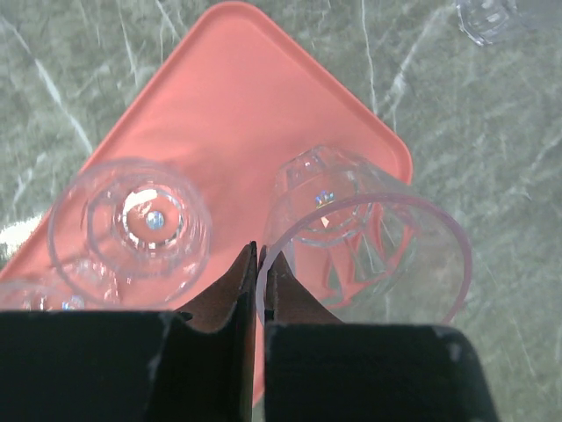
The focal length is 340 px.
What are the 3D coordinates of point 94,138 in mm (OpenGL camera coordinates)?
(-140, 56, -257)

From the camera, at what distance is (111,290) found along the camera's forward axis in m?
0.27

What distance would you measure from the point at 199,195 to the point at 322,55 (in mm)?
158

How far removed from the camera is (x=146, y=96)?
0.842ft

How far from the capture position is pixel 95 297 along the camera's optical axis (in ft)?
0.86

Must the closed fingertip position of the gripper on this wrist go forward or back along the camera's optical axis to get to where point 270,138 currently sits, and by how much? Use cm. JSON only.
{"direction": "forward", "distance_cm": 13.6}

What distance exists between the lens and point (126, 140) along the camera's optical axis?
0.26m

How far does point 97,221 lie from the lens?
0.854 ft

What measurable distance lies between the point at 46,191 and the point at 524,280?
0.46 m

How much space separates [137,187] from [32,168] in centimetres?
7.5

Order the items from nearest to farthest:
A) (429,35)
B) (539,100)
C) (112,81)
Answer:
1. (112,81)
2. (429,35)
3. (539,100)

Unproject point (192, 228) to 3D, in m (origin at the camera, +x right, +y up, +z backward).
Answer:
(-0.070, -0.012, -0.277)

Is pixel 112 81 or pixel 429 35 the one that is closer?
pixel 112 81

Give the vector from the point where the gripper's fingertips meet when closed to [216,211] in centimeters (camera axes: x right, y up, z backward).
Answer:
(-4.6, 1.9, -13.1)

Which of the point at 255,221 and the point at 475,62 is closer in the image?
the point at 255,221

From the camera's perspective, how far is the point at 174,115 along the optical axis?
0.872 ft

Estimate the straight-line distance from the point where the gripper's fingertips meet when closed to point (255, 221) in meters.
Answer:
0.14

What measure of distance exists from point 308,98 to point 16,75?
217 millimetres

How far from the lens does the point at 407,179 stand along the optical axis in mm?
309

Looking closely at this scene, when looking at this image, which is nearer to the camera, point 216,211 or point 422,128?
point 216,211

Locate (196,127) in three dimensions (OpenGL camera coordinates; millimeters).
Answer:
(-66, 68, -270)

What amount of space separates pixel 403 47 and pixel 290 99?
0.12 meters

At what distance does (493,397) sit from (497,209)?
207mm

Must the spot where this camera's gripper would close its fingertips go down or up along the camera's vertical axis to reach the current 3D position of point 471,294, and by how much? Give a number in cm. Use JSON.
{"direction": "down", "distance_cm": 6.7}

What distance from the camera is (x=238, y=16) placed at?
26.8 centimetres

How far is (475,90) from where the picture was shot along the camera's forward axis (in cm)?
33.1

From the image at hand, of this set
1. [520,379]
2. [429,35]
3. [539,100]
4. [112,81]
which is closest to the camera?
[112,81]
